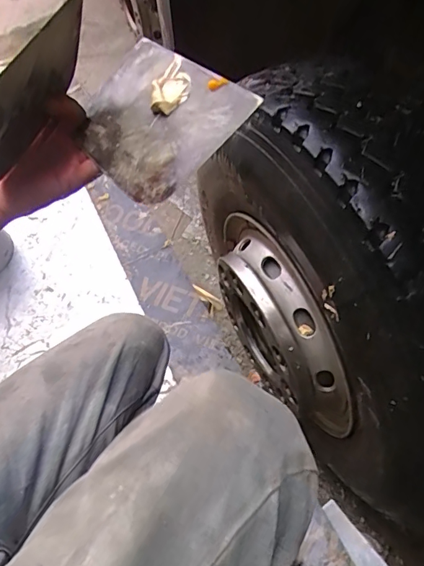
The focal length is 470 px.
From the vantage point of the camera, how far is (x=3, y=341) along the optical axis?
2.881 ft

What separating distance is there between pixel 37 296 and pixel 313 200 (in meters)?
0.57

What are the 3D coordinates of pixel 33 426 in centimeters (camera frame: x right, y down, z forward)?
(-19.4, 15.6, 49.8)

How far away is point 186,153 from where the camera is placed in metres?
0.35

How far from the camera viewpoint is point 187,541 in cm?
27.9

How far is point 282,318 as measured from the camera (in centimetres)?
91.6

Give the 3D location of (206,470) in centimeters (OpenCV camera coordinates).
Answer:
(-0.4, 12.1, 29.6)

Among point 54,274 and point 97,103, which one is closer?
point 97,103

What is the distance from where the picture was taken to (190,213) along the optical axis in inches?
75.04

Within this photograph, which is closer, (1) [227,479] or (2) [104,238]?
(1) [227,479]

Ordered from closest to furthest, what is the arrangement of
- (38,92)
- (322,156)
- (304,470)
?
1. (304,470)
2. (38,92)
3. (322,156)

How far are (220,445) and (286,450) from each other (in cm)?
4.8

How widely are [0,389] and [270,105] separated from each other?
1.884 ft

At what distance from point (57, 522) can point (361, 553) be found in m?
0.50

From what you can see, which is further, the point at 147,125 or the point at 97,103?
the point at 97,103

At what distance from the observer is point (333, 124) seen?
700 millimetres

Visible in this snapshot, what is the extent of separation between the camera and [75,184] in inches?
15.93

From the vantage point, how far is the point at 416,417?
0.70 m

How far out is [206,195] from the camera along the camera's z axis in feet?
3.88

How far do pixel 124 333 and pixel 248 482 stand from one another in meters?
0.34

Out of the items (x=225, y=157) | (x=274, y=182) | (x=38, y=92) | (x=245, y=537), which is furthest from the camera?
(x=225, y=157)

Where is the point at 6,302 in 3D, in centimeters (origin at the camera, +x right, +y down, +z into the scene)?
(-41.1, 3.9, 92.5)

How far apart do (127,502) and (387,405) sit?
55.4cm
